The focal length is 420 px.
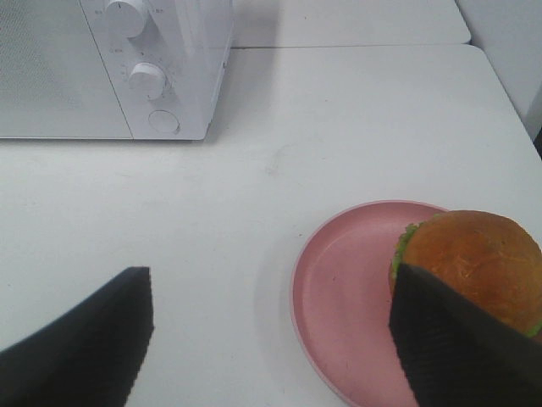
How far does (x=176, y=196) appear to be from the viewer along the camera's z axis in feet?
1.618

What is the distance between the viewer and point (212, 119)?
1.917ft

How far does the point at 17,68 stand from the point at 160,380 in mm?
368

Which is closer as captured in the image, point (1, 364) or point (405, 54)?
point (1, 364)

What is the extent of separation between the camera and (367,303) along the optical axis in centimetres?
38.9

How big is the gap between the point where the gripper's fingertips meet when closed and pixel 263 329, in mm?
278

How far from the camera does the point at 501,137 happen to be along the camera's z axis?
534mm

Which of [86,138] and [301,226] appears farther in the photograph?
[86,138]

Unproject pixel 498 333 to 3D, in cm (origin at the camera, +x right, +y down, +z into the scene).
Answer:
(4.4, 2.8, 8.2)

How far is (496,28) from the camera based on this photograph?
0.633 m

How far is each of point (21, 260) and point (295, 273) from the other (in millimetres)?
287

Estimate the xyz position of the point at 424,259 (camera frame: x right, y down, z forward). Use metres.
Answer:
(0.116, 0.054, 0.319)

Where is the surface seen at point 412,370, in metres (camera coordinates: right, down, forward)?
(0.036, 0.047, 0.109)

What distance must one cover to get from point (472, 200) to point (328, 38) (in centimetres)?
37.9

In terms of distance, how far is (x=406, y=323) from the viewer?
0.111m

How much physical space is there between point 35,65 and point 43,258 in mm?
211

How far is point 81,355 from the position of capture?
79 mm

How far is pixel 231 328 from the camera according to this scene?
1.258 ft

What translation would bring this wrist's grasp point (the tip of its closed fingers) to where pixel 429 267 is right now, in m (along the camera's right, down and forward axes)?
(0.117, 0.028, 0.193)

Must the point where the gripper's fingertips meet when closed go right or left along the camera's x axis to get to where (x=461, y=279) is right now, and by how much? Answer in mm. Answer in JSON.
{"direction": "right", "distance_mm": 134}

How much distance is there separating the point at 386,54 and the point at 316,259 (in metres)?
0.402

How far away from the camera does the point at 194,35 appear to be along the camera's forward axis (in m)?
0.472

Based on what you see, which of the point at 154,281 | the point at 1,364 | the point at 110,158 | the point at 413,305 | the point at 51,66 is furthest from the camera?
the point at 110,158

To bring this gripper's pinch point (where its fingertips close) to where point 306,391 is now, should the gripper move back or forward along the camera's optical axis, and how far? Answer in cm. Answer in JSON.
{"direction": "forward", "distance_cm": 22.4}

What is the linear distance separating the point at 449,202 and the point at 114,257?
0.363 metres

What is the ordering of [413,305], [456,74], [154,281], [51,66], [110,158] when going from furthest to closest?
[456,74], [110,158], [51,66], [154,281], [413,305]

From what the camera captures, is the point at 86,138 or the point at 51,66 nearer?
the point at 51,66
